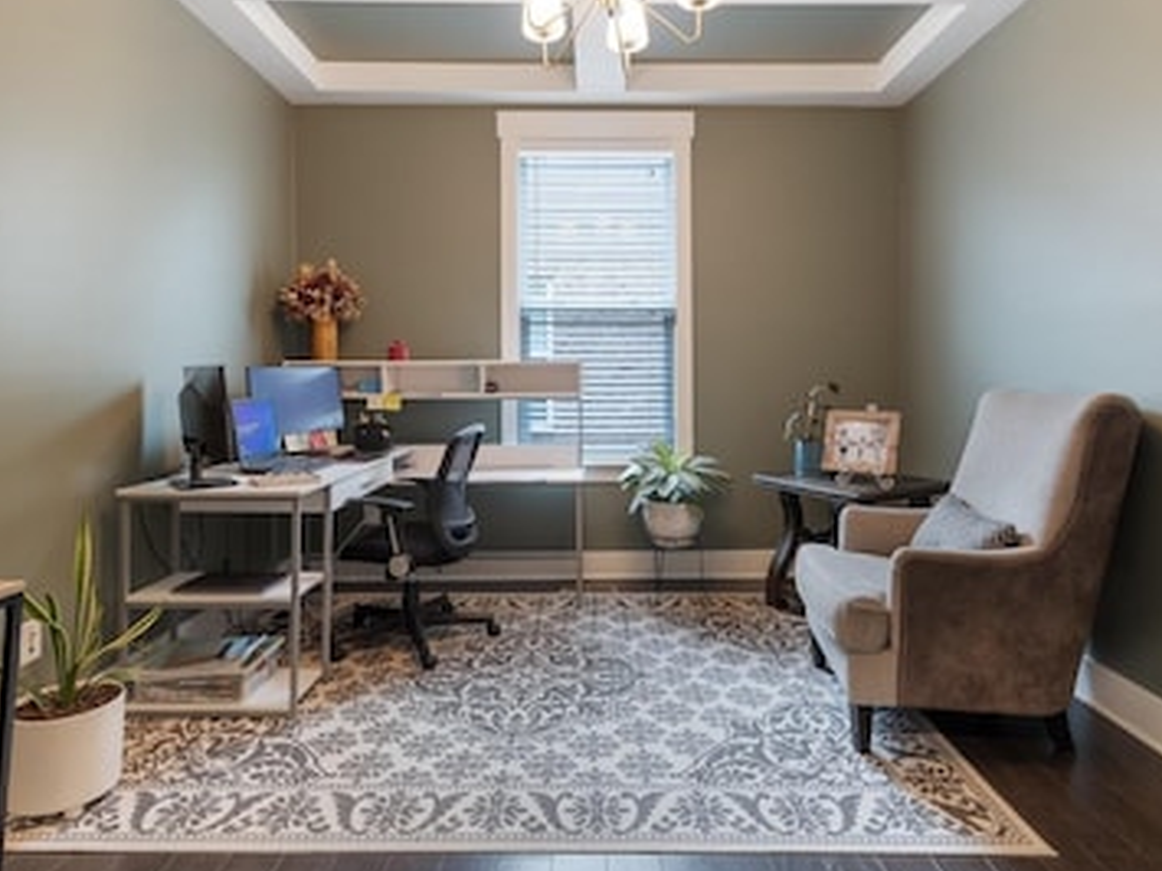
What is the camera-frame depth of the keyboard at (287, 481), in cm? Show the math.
Opposite edges: (245, 481), (320, 483)
Actual span across the view ≈ 25.3 cm
Apparent span = √((320 − 245)² + (483 − 481)²) = 75 px
Focal length ≈ 890 px
Depth = focal length × actual span ÷ apparent span = 890 × 25.3 ÷ 75 = 300.2 cm
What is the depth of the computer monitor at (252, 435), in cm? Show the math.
Opposite edges: (251, 397), (251, 464)
Actual span across the view ≈ 24.9 cm
Apparent span = 464 − 397 = 67 px
Depth = focal length × actual span ÷ apparent span = 890 × 24.9 ÷ 67 = 330.8 cm
